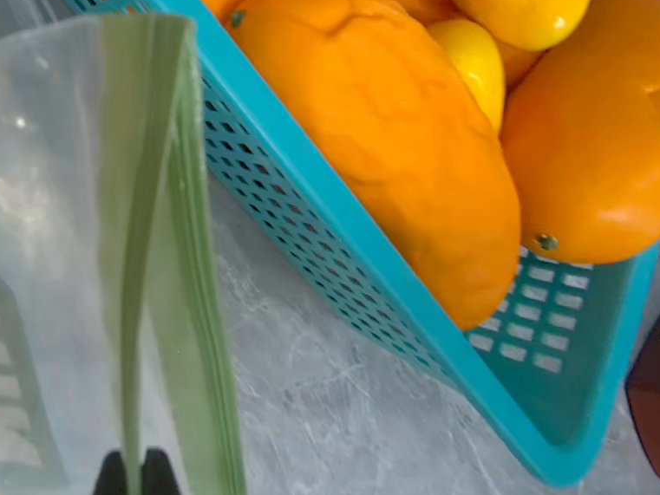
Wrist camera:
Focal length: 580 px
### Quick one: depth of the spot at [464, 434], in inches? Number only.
16.8

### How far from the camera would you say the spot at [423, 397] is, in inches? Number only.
15.6

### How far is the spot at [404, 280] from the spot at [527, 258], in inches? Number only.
6.2

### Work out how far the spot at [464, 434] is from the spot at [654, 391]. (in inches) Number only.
8.3

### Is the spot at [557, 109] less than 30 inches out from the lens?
Yes.

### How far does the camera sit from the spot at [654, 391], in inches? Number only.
22.3

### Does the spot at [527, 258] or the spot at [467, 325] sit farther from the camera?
spot at [527, 258]

